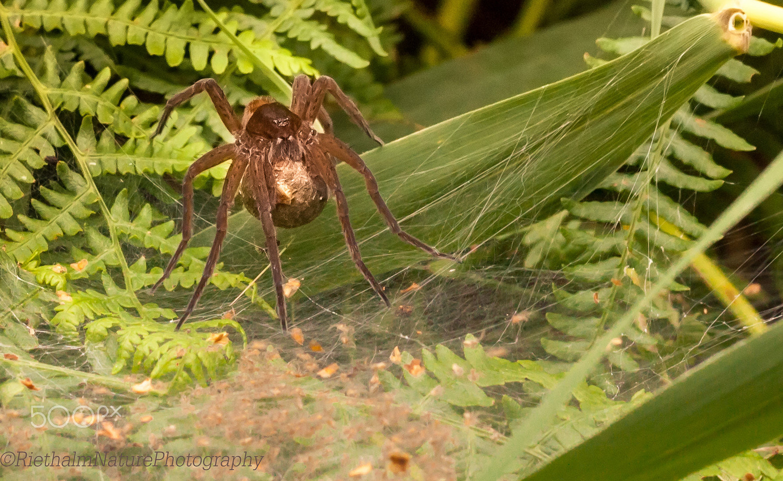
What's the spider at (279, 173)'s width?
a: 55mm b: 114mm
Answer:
a
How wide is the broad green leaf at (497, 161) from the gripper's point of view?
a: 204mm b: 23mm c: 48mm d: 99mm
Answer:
b
